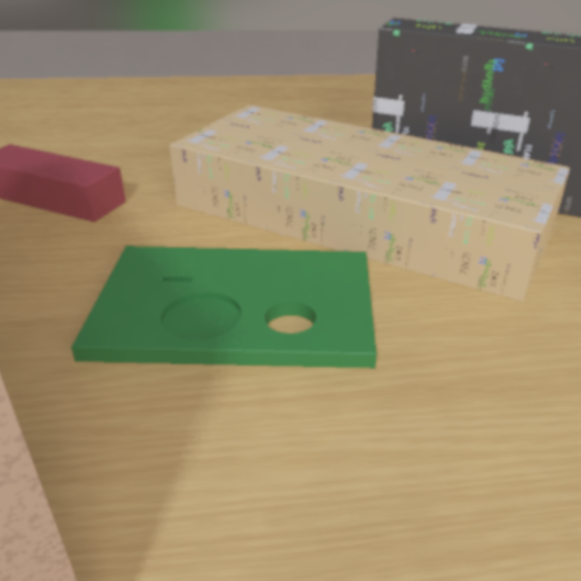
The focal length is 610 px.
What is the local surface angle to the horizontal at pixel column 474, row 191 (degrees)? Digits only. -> 0
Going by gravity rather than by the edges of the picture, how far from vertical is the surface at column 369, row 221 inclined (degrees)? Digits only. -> 0
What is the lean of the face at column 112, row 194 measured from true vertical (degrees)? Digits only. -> 0
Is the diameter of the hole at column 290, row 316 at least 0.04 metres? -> no
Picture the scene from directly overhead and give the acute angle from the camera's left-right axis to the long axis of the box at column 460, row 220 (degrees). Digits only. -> 29
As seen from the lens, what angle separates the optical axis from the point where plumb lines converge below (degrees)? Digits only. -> 55
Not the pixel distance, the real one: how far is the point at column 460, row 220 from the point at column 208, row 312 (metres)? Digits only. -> 0.15
